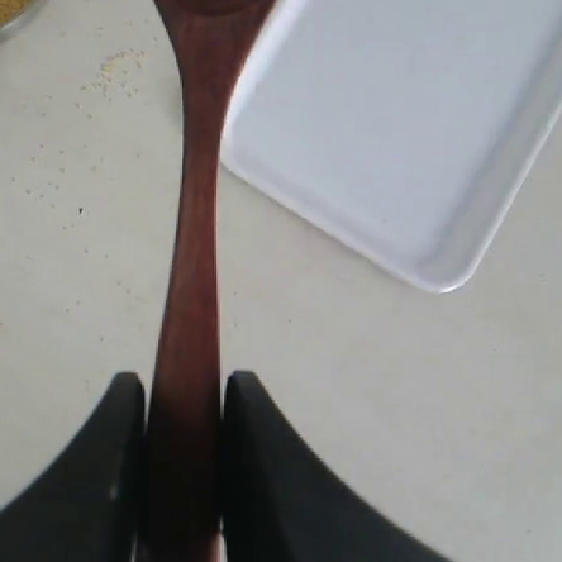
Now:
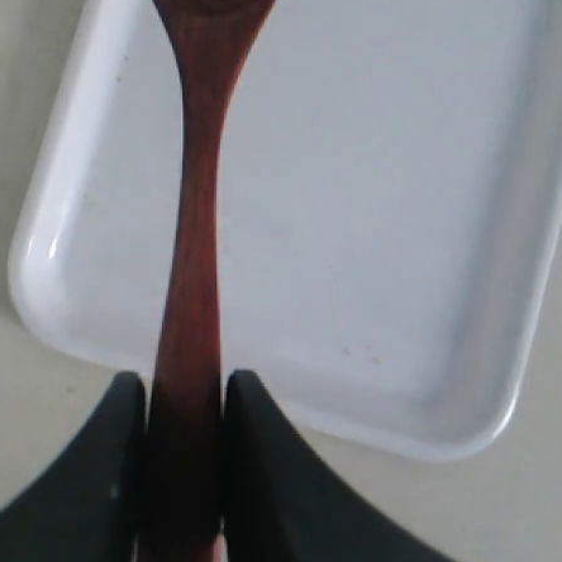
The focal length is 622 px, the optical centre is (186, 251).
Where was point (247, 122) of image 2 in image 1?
[362, 68]
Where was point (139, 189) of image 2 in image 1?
[290, 89]
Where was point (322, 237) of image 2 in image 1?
[389, 149]
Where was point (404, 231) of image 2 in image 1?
[437, 159]
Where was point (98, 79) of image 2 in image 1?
[284, 16]
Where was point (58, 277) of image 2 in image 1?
[232, 126]
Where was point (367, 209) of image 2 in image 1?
[419, 140]
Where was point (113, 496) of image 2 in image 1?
on the gripper
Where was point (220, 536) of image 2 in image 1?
on the gripper
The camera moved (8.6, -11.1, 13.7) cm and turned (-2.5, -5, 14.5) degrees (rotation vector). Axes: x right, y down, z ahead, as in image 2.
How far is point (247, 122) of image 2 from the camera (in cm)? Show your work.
In image 1: (362, 68)
Lens distortion: small
Without the rotation = (362, 68) rotated by (2.5, 5, -14.5) degrees = (367, -14)
Shift in y = -14 - 122 = -136 px
Pixels from centre = -14 - 251 = -265 px
Depth = (focal length * move down - pixels from centre * move ahead) / shift = (622 * (-11.1) - (-265) * 13.7) / (-136) = (-6904.2 - (-3630.5)) / (-136) = -3273.7 / (-136) = 24.1 cm
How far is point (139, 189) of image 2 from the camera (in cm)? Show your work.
In image 1: (290, 89)
Lens distortion: small
Without the rotation = (290, 89) rotated by (2.5, 5, -14.5) degrees = (299, 29)
Shift in x = 299 - 139 = 160 px
Pixels from centre = 299 - 186 = 113 px
Depth = (focal length * move right - pixels from centre * move ahead) / shift = (622 * 8.6 - 113 * 13.7) / 160 = (5349.2 - 1548.1) / 160 = 3801.1 / 160 = 23.8 cm
